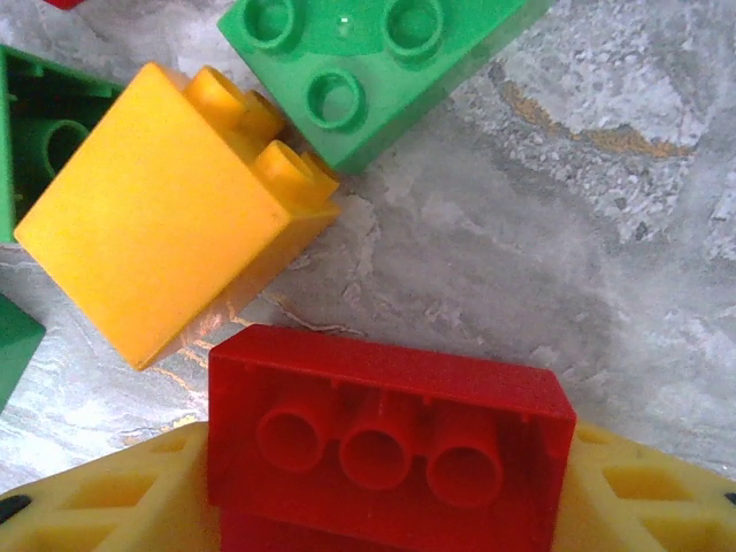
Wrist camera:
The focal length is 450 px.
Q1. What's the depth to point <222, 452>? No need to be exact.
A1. About 8 cm.

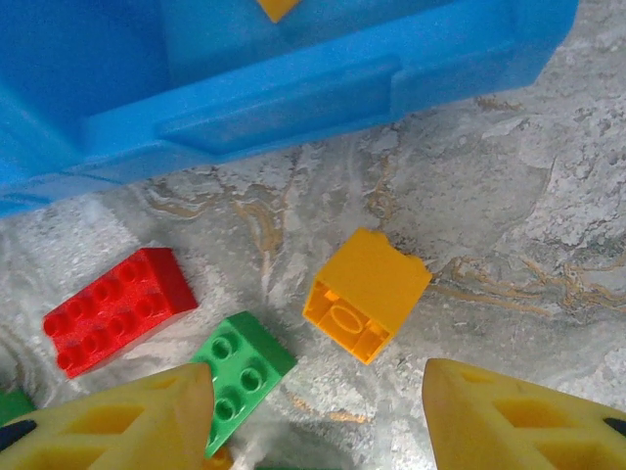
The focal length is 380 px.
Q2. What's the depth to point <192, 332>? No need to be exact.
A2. About 17 cm.

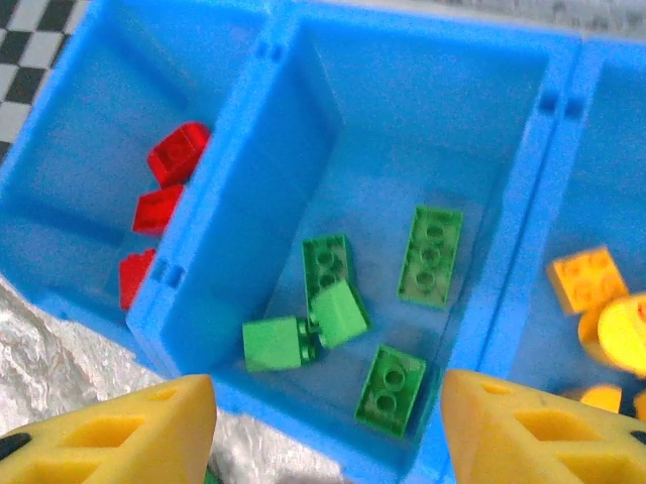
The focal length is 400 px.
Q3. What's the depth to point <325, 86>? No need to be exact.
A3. About 27 cm.

